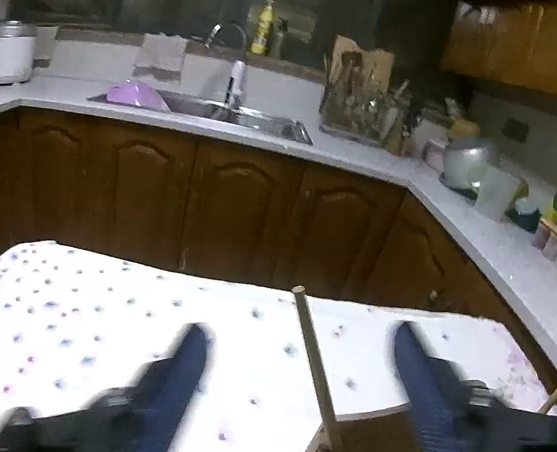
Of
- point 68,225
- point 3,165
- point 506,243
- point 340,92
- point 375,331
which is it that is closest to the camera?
point 375,331

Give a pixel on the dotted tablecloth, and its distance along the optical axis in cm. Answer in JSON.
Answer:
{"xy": [83, 320], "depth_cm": 34.5}

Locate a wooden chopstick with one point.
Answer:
[323, 407]

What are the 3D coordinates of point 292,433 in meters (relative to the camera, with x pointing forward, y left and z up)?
(0.296, -0.012, -0.196)

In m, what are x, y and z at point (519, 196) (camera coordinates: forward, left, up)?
(1.085, -0.875, 0.116)

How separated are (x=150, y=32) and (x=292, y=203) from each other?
1181mm

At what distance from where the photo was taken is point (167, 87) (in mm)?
1495

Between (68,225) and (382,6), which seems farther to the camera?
(382,6)

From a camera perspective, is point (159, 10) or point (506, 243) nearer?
point (506, 243)

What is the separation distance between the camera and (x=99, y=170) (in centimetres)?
110.9

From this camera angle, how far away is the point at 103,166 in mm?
1103

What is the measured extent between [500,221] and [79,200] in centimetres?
146.0

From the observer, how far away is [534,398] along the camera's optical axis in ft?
1.233

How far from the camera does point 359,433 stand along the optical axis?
164mm

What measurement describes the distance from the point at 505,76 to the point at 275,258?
1.109 metres

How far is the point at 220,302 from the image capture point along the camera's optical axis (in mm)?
431

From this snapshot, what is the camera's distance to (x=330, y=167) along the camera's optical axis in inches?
44.77

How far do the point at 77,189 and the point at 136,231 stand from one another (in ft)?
0.889

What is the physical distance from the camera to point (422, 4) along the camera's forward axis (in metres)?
1.481
